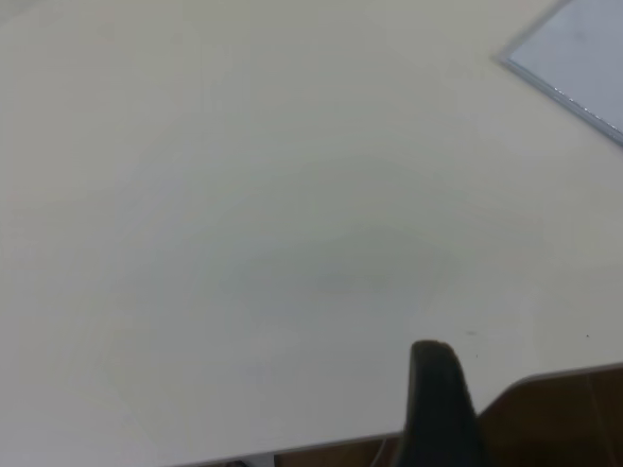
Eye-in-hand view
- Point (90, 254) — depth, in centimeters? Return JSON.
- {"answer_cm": 53.3}
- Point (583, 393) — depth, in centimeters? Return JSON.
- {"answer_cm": 122.7}
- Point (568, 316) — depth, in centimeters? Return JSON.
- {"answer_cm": 46.8}
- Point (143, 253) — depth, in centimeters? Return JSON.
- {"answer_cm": 52.9}
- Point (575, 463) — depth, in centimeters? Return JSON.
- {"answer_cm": 117.5}
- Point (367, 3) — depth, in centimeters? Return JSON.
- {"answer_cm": 61.9}
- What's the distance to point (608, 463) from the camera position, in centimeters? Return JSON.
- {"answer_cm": 117.0}
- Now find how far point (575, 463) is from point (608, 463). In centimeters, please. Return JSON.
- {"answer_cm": 5.8}
